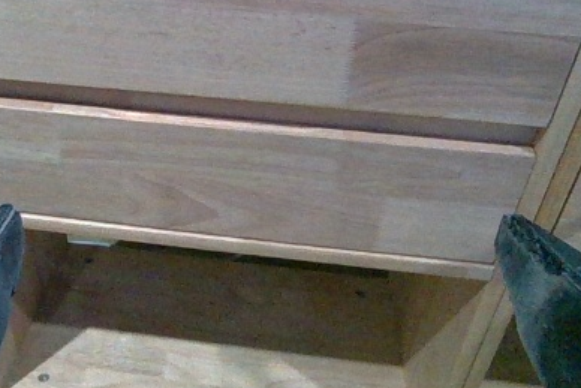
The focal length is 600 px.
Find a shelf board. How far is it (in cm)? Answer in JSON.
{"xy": [273, 352], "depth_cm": 86.1}
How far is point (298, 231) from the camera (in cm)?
55.7
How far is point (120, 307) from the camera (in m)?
0.929
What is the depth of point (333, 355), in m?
0.858
